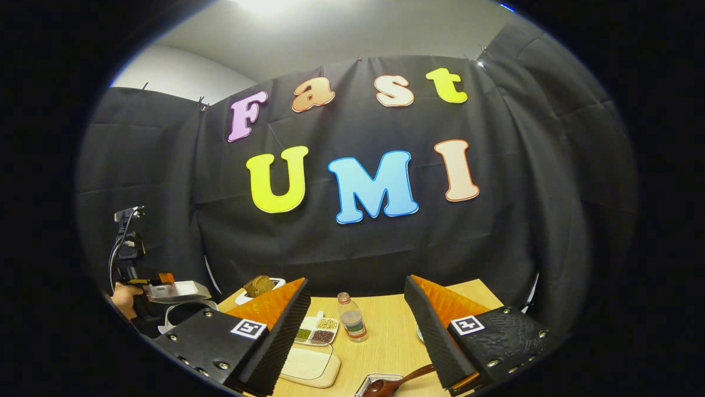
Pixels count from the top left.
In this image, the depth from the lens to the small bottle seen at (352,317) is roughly sixteen inches.
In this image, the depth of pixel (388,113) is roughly thirty-three inches.
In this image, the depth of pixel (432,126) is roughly thirty-two inches.
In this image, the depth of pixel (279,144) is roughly thirty-five inches.
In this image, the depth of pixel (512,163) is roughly twenty-seven inches.
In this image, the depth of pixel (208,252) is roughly thirty-four inches.
